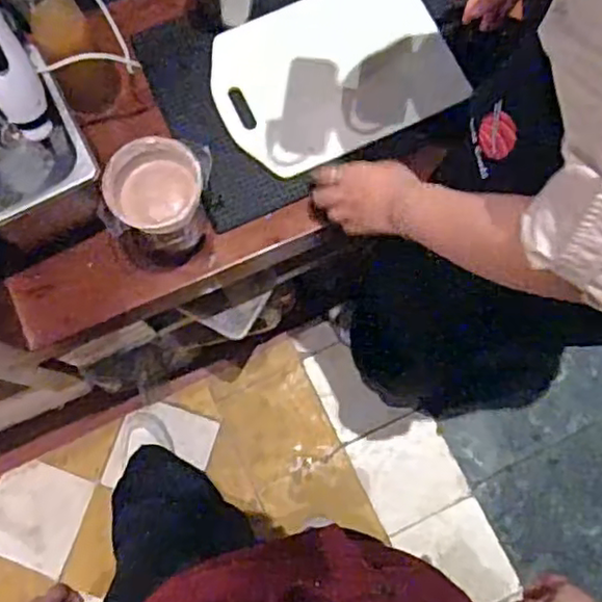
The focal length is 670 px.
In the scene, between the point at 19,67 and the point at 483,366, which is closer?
the point at 19,67

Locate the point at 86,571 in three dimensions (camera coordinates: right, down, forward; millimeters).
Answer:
(-441, 556, 1376)

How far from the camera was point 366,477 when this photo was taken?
144.4 cm

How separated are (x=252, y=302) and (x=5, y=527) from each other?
0.820 metres

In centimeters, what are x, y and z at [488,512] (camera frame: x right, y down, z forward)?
(39.0, 44.0, 142.7)

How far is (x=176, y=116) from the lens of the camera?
2.709 feet

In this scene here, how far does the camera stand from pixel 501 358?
4.839 feet

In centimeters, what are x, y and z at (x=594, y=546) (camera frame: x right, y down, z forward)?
(59.7, 50.0, 140.3)

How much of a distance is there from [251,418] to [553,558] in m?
0.676

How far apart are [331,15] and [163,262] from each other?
1.260ft

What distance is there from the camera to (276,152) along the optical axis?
0.818m

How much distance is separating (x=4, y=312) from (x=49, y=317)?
54 millimetres

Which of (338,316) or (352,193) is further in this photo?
(338,316)

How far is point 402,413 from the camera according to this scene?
1462 millimetres

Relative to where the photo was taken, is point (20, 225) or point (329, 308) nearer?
point (20, 225)

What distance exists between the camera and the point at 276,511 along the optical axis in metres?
1.425

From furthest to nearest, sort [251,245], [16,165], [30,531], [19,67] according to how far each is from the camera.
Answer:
[30,531] → [251,245] → [16,165] → [19,67]

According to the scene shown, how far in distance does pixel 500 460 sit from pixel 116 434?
0.813 meters

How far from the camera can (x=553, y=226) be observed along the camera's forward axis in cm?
41.7

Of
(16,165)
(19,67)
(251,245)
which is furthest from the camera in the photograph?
(251,245)

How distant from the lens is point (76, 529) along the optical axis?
4.573 feet

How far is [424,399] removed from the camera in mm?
1468

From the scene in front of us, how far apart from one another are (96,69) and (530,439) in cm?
113.2
